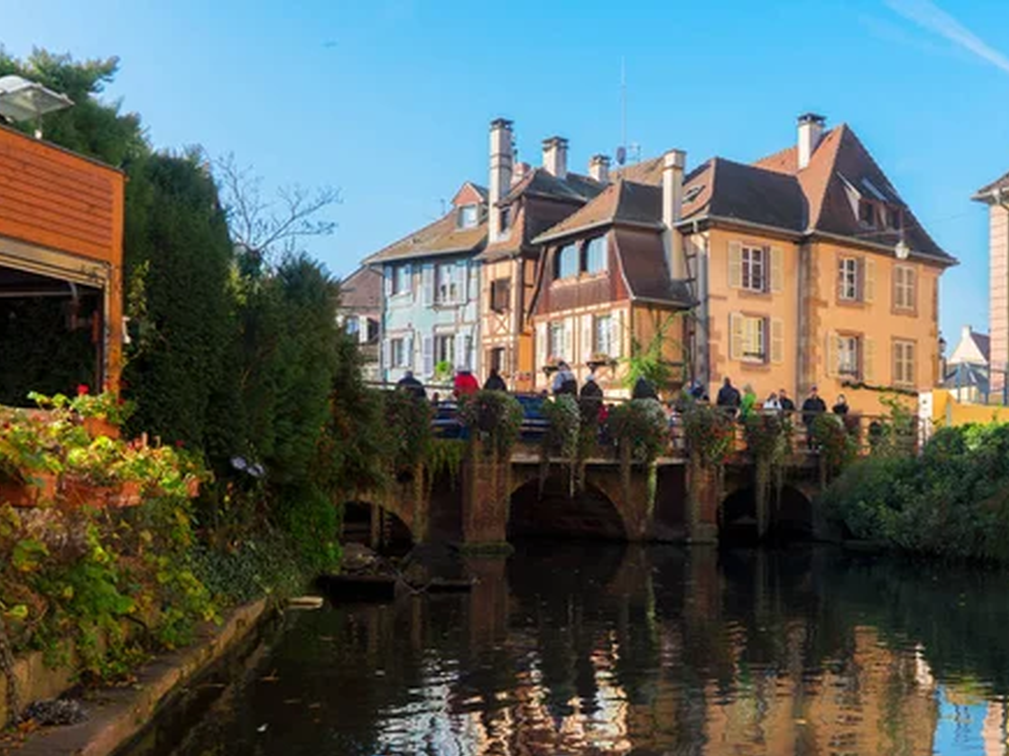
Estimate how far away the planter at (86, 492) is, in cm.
795.3
